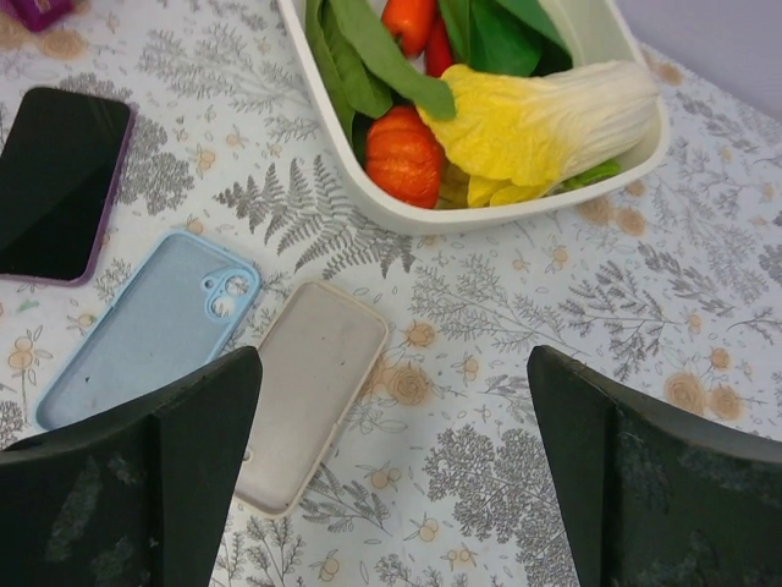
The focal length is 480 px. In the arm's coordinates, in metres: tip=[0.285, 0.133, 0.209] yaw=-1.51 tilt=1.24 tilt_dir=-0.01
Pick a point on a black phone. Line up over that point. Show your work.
Black phone: pixel (66, 143)
Where the gripper would land: (335, 426)
Error right in the image ≈ -0.199 m
Error up in the image ≈ 0.187 m
Image right, in the arm's axes = (cos(yaw), sin(yaw)) = (cos(-1.51), sin(-1.51)) = (0.061, -0.998)
Image up, in the arm's axes = (-sin(yaw), cos(yaw)) = (0.998, 0.061)
Move = error right × image right + error up × image up = -0.199 × (0.061, -0.998) + 0.187 × (0.998, 0.061) = (0.174, 0.210) m
Goal = tip + move = (0.285, 0.133) + (0.174, 0.210) = (0.459, 0.343) m
Distance to move = √(0.174² + 0.210²) = 0.273 m
Already lined up (within 0.02 m)? 0.273 ≥ 0.02, so no
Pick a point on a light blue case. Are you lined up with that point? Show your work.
Light blue case: pixel (183, 305)
Where the gripper would land: (335, 426)
Error right in the image ≈ -0.107 m
Error up in the image ≈ 0.078 m
Image right, in the arm's axes = (cos(yaw), sin(yaw)) = (cos(-1.51), sin(-1.51)) = (0.061, -0.998)
Image up, in the arm's axes = (-sin(yaw), cos(yaw)) = (0.998, 0.061)
Move = error right × image right + error up × image up = -0.107 × (0.061, -0.998) + 0.078 × (0.998, 0.061) = (0.071, 0.112) m
Goal = tip + move = (0.285, 0.133) + (0.071, 0.112) = (0.356, 0.245) m
Distance to move = √(0.071² + 0.112²) = 0.133 m
Lined up (within 0.02 m)? 0.133 ≥ 0.02, so no
